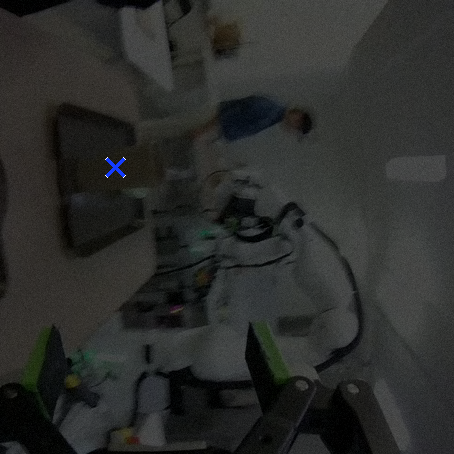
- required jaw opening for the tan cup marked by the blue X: 77 millimeters
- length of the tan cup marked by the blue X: 170 millimeters
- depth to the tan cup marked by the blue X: 598 millimeters
